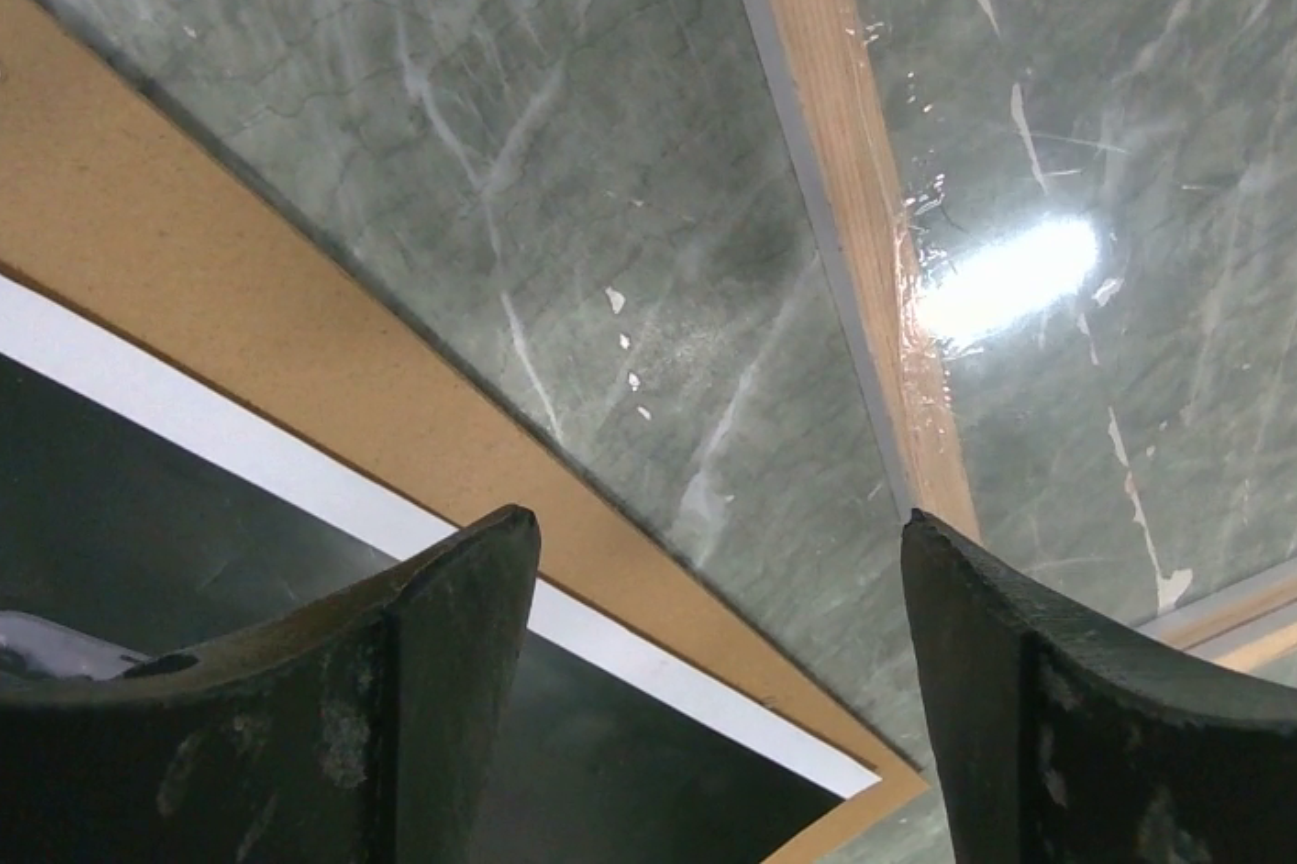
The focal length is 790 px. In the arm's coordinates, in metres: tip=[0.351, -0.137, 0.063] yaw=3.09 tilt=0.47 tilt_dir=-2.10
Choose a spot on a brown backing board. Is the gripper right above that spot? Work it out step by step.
Brown backing board: at (116, 221)
Spot straight below the gripper: (675, 403)
Gap right in the picture ≈ -0.103 m
Gap up in the picture ≈ 0.052 m
Picture right, in the arm's axes = (cos(yaw), sin(yaw)) = (cos(3.09), sin(3.09)) = (-0.999, 0.052)
Picture up, in the arm's axes = (-sin(yaw), cos(yaw)) = (-0.052, -0.999)
Move = gap right × picture right + gap up × picture up = -0.103 × (-0.999, 0.052) + 0.052 × (-0.052, -0.999) = (0.100, -0.057) m
Target = tip + move = (0.351, -0.137) + (0.100, -0.057) = (0.451, -0.194) m
Distance to move = √(0.100² + (-0.057)²) = 0.115 m
Lined up (within 0.02 m)? 0.115 ≥ 0.02, so no
